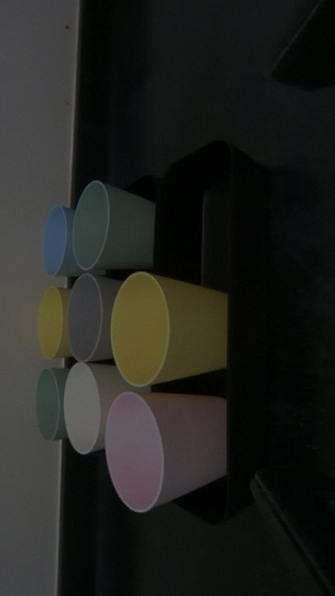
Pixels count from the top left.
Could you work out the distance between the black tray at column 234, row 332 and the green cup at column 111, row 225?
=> Just about 13.7 cm.
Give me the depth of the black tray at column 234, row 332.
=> About 26.2 cm.
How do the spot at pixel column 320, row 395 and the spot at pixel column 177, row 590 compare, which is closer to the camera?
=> The nearer one is the spot at pixel column 320, row 395.
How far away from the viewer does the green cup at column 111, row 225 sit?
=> Estimated at 32.6 cm.
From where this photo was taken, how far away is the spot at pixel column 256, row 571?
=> It's 28.6 cm away.
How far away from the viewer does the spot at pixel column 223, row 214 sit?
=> 33.6 cm.
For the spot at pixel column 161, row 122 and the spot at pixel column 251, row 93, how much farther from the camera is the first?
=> 10.3 cm.
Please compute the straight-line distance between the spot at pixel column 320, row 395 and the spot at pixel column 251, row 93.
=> The distance is about 23.4 cm.
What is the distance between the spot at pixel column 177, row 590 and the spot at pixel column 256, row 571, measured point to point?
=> 11.4 cm or so.
